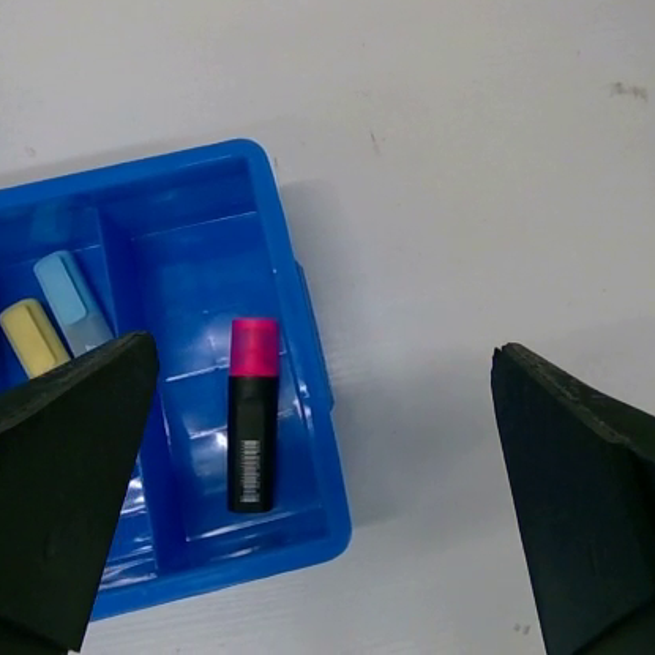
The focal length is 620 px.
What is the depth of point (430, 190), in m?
0.389
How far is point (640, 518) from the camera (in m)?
0.074
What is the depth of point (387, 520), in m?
0.349
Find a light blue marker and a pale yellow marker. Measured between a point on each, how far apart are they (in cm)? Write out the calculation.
Light blue marker: pixel (70, 299), depth ~ 34.7 cm
Pale yellow marker: pixel (38, 348), depth ~ 34.0 cm
Offset in the image plane ~ 3.0 cm
Depth offset = 34.7 - 34.0 = 0.7 cm
Distance = sqrt(offset in the image plane**2 + depth offset**2) = sqrt(3.0**2 + 0.7**2) = 3.1 cm
